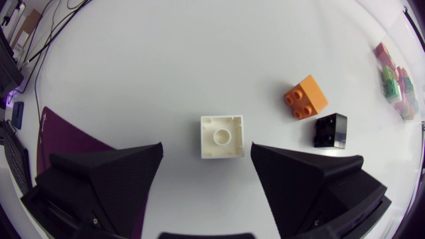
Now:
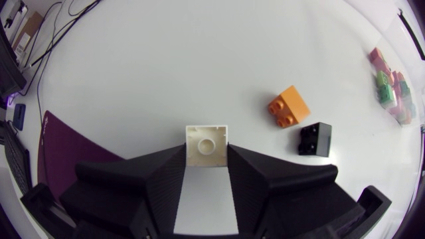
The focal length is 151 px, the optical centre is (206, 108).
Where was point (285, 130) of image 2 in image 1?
[301, 121]
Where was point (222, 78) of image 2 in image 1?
[235, 66]
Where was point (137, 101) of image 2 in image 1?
[143, 91]
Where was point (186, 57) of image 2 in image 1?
[195, 44]
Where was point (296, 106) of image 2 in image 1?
[314, 96]
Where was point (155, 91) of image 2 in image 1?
[162, 81]
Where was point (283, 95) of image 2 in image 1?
[302, 84]
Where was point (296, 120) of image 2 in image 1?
[315, 110]
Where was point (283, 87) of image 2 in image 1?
[301, 76]
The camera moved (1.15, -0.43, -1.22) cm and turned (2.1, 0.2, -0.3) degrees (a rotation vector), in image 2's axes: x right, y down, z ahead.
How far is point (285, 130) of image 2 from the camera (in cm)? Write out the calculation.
Same point in image 1: (301, 121)
Lens distortion: too large to triangulate
Estimated depth ≈ 14.1 cm
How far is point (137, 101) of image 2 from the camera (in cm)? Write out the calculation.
Same point in image 1: (143, 91)
Lens distortion: too large to triangulate
Estimated depth ≈ 15.5 cm
